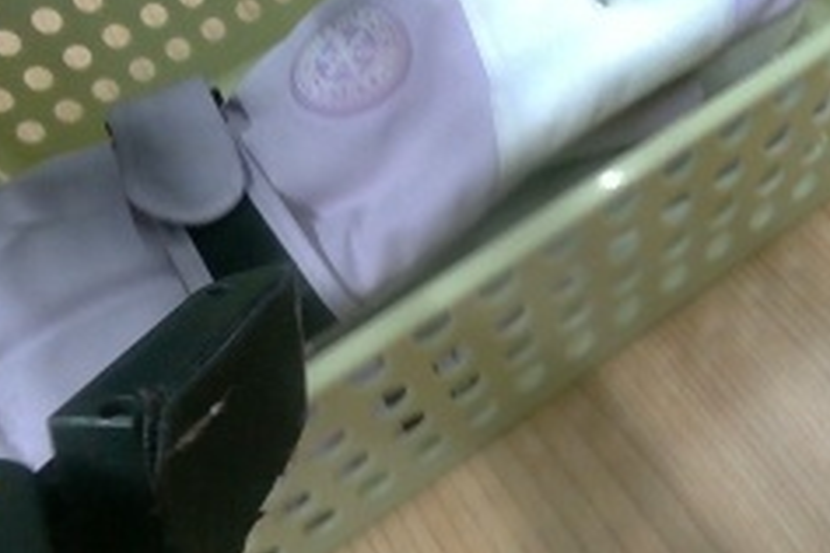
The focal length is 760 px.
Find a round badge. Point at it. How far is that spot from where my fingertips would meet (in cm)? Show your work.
Where the fingertips would meet: pixel (580, 320), depth ≈ 11.2 cm
Round badge: pixel (355, 57), depth ≈ 17.9 cm
Forward = object depth - fingertip depth = 17.9 - 11.2 = 6.7 cm
Right of the fingertips ≈ -4.8 cm
Down from the fingertips ≈ -5.8 cm
Straight-line distance = √(forward² + right² + down²) = √(6.7² + (-4.8)² + (-5.8)²) = 10.1 cm
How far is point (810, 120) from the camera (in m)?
0.177
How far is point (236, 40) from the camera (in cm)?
29.7
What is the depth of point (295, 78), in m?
0.180
